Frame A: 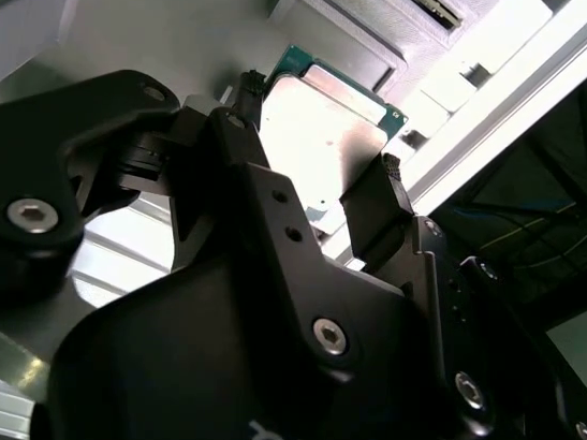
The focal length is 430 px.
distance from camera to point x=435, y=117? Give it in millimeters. 212
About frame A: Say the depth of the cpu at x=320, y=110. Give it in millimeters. 150
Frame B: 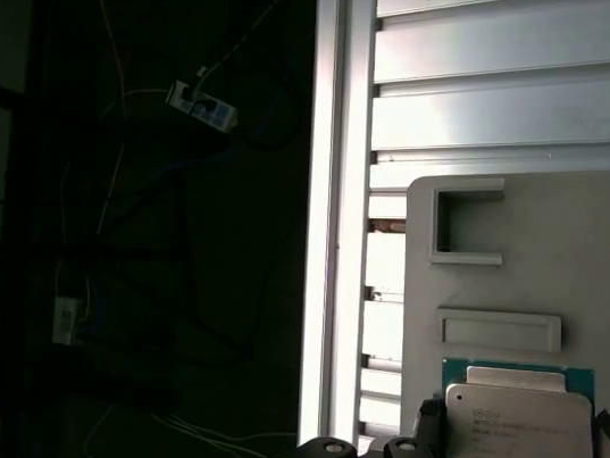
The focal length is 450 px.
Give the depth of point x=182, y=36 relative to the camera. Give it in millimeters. 1227
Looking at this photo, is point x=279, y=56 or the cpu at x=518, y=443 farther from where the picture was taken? point x=279, y=56
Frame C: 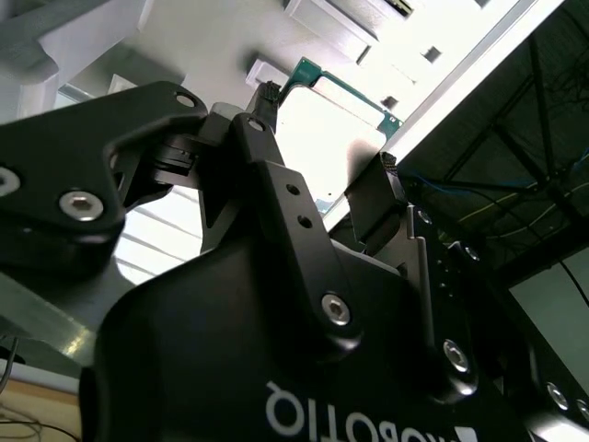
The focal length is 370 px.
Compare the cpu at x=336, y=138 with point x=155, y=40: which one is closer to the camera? cpu at x=336, y=138
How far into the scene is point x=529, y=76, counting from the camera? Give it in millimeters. 1013
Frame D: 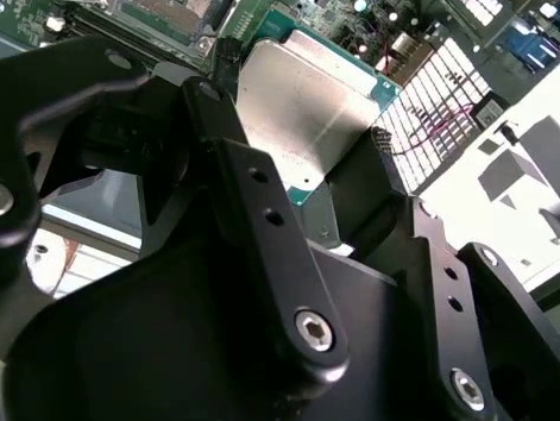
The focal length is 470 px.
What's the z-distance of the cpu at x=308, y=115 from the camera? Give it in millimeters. 152
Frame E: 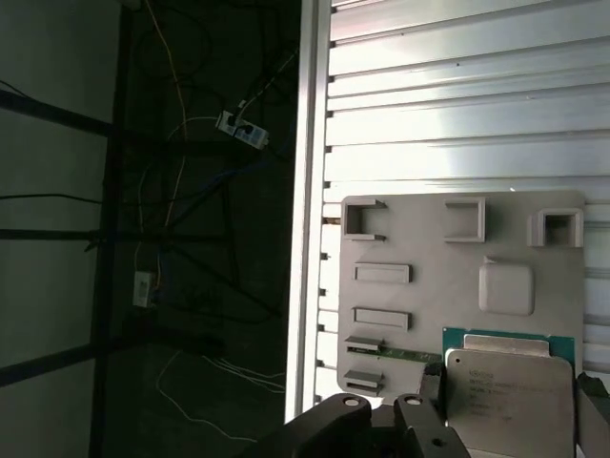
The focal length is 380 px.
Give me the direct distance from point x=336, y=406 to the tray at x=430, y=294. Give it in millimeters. 250
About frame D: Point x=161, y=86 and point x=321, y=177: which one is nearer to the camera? point x=161, y=86
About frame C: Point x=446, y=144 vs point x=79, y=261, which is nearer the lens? point x=79, y=261
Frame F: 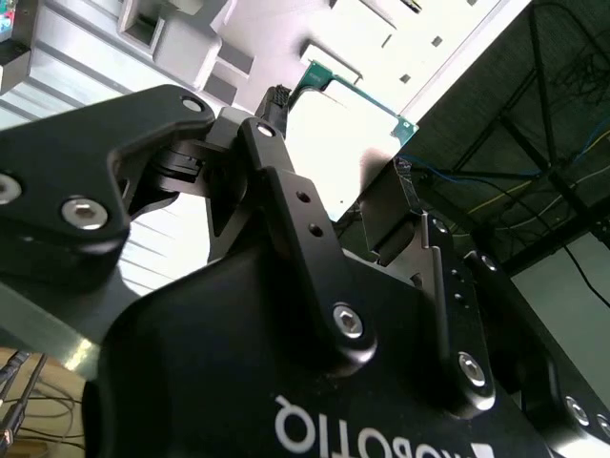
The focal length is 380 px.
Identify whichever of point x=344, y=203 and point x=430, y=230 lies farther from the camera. point x=344, y=203
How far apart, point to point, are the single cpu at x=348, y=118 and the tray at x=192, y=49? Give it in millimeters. 107
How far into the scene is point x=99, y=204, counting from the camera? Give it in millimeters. 65
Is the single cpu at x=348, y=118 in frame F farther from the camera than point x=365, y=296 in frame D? yes
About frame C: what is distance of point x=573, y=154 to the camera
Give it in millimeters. 1205
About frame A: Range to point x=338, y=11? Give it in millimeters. 166
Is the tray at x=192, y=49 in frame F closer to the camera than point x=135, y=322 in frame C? no
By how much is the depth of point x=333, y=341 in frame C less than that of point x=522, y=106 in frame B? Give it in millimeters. 138
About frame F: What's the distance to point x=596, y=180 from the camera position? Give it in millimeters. 1449
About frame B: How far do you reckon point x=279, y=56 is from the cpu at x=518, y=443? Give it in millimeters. 1073
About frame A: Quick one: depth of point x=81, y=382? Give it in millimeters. 54
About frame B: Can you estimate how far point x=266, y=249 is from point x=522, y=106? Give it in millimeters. 907
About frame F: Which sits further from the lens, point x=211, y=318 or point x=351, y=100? point x=351, y=100
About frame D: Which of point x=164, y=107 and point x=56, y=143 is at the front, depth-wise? point x=56, y=143
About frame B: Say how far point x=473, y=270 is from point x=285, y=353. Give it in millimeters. 896
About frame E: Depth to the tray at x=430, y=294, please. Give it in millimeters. 342
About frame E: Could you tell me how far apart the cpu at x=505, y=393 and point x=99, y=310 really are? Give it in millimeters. 1683
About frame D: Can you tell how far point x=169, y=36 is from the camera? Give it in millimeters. 332
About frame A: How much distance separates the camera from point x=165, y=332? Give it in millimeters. 65
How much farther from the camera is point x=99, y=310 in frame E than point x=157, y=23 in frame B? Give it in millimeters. 270
